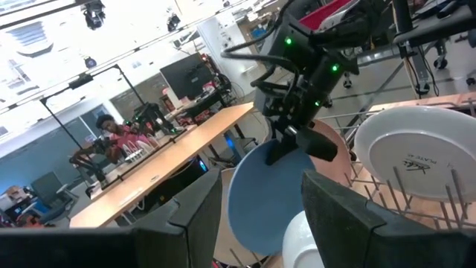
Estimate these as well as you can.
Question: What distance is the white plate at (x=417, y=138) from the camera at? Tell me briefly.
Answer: 34 cm or so.

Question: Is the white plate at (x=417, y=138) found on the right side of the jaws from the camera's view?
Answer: Yes

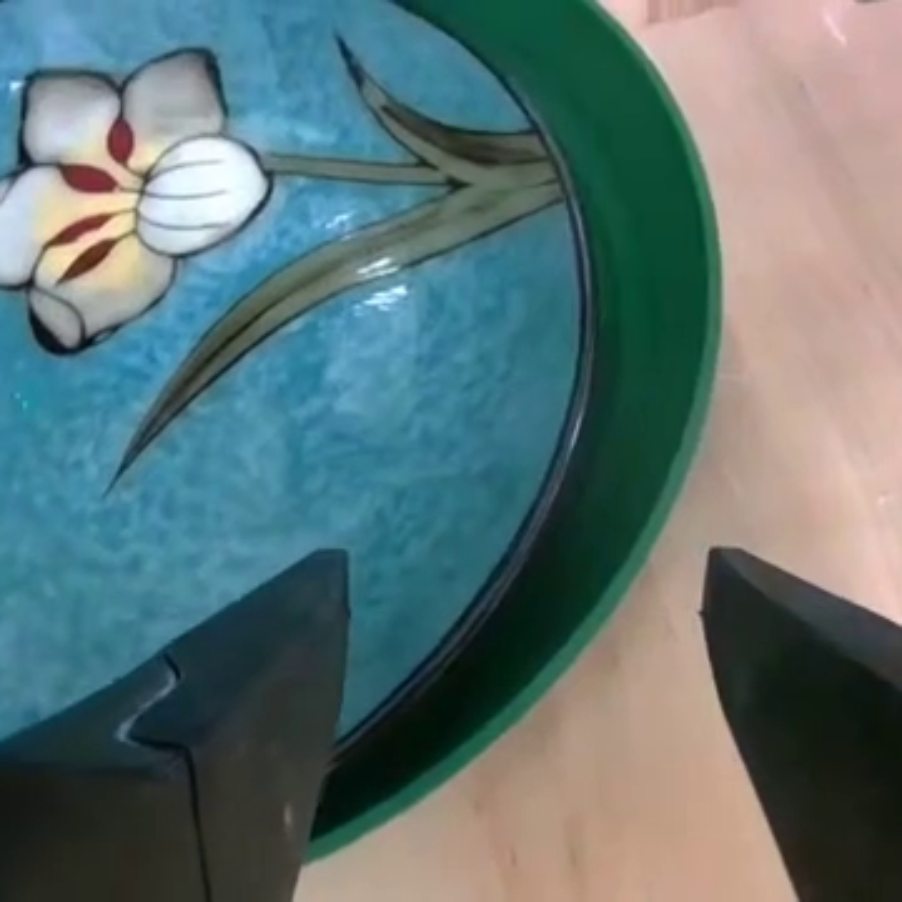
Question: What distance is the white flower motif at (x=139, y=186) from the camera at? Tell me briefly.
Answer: 20 cm or so.

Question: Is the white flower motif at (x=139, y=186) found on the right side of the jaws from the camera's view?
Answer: No

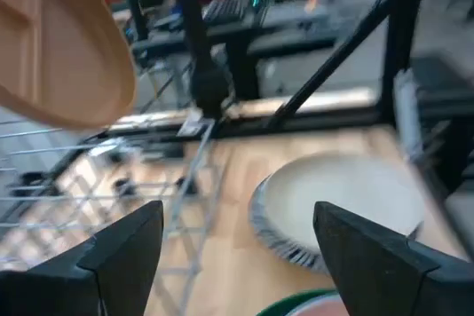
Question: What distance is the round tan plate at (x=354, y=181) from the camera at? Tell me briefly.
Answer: 43 cm or so.

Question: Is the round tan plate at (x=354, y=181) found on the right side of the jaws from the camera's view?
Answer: Yes

